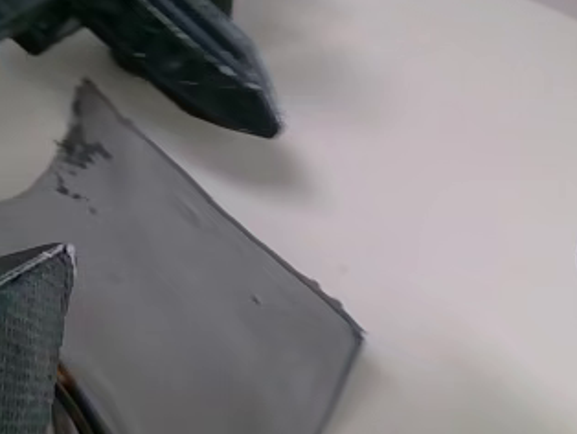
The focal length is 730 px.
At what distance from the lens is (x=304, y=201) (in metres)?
0.280

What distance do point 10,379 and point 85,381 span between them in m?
0.137

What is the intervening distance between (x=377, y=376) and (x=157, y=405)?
6.5 centimetres

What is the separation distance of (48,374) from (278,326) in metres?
0.138

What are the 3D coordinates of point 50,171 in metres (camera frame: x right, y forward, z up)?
(-0.091, 0.275, 0.017)

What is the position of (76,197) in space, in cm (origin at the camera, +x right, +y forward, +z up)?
(-7.8, 26.5, 0.7)

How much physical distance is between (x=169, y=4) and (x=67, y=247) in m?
0.155

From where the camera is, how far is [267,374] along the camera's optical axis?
0.216 m

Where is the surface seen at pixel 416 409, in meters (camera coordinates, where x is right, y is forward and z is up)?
(0.036, 0.208, -0.055)

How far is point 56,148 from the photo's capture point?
0.944 feet

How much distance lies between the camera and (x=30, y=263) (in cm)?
8.7

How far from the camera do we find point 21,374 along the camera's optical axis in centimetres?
8.2

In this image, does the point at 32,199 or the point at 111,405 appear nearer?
the point at 111,405

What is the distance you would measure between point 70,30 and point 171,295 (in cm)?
10.5

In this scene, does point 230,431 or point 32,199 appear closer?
point 230,431

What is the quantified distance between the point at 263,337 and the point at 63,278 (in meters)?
0.132

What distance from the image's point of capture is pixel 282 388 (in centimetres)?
21.2

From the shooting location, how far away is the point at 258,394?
0.690ft

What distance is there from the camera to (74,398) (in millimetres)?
202

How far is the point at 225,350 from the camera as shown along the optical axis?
0.725 ft
